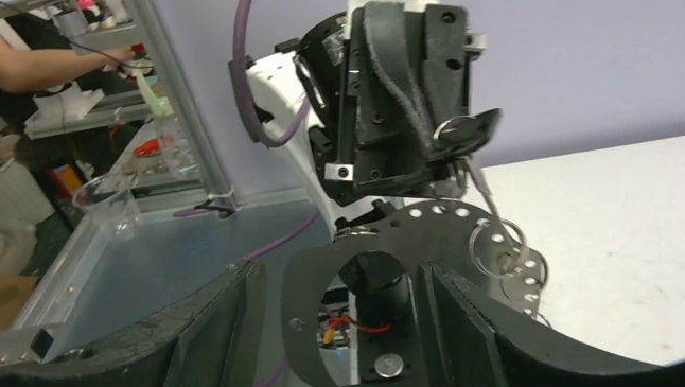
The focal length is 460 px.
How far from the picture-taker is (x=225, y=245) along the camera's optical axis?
72.2 centimetres

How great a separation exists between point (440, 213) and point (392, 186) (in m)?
0.039

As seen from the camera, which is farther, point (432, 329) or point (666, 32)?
point (666, 32)

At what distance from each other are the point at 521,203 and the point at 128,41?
2.160 feet

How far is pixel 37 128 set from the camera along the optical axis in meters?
1.230

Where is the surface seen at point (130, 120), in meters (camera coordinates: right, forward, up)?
(-0.546, 1.202, 0.188)

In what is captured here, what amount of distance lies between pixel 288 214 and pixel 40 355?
39.5 centimetres

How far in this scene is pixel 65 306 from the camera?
26.66 inches

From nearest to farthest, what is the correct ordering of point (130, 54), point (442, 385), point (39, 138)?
point (442, 385)
point (130, 54)
point (39, 138)

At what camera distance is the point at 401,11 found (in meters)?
0.241

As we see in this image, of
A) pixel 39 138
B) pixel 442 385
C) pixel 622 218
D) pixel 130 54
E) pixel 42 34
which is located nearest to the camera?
pixel 442 385

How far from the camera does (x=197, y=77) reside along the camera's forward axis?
68.3 cm

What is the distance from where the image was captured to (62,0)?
71.2cm

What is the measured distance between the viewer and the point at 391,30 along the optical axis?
23.6cm

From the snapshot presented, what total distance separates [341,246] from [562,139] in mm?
688

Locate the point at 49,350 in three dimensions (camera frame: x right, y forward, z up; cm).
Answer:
(-40.0, 62.0, -21.4)

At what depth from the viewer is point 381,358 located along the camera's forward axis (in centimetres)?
50.3

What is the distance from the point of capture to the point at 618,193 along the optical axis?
0.651m

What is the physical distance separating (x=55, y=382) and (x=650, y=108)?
86.2cm

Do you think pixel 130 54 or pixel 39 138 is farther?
pixel 39 138

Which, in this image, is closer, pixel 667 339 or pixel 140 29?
pixel 667 339

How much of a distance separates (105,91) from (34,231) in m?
1.420

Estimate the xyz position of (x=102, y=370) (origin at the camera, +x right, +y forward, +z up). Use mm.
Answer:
(-32, 60, -23)
